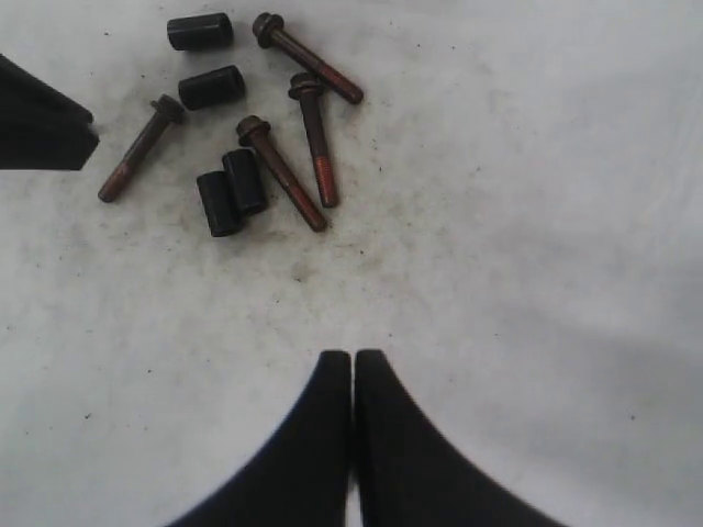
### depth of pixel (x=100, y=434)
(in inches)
About 12.4 inches from the camera.

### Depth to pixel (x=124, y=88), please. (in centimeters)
The camera is 33.8 centimeters from pixel (x=124, y=88).

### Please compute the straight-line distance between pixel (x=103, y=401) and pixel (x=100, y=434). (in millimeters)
The distance is about 19 millimeters.

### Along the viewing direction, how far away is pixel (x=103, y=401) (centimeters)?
31.7 centimeters, roughly.

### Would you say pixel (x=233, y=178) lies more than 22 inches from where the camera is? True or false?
false

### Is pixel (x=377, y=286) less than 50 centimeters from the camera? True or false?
true

